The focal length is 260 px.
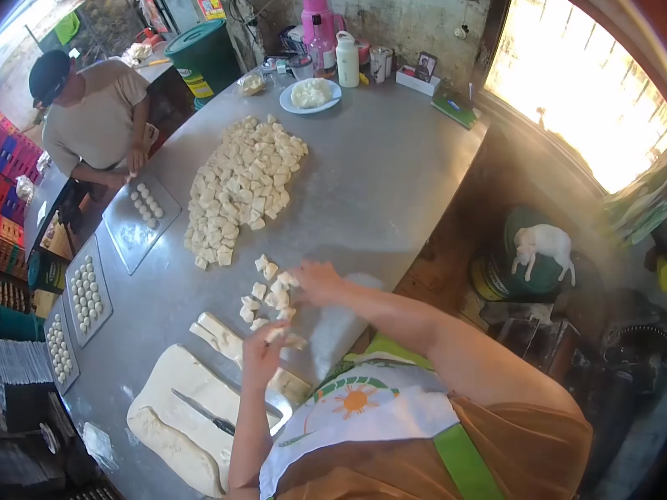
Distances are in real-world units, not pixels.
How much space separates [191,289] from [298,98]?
81.7cm

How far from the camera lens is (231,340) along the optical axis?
620 millimetres

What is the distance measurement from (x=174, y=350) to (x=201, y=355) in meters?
0.093

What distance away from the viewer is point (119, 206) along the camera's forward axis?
2.621 ft

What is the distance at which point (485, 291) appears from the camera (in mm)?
1244

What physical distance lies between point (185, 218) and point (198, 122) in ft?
1.537

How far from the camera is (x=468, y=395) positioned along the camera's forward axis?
0.725 feet

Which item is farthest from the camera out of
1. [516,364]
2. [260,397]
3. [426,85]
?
[426,85]

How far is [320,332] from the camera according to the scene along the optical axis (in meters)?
0.646

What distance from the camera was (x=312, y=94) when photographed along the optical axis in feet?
2.911

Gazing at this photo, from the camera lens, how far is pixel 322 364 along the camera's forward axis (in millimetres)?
610

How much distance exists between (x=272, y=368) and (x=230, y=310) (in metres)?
0.329

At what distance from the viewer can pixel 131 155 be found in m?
0.765

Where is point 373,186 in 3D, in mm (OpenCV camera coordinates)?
(130, -203, 796)

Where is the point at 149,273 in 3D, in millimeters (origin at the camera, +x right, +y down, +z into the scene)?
(-643, 79, 729)

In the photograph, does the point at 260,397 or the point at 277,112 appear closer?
the point at 260,397

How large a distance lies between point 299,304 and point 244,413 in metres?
0.338

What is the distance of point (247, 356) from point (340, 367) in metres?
0.167

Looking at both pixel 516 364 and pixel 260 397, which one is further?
pixel 260 397

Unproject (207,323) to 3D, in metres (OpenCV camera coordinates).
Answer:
(-0.346, 0.204, 0.629)

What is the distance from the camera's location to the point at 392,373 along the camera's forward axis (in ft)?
1.222

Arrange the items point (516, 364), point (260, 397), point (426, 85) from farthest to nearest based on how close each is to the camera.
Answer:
point (426, 85) > point (260, 397) > point (516, 364)
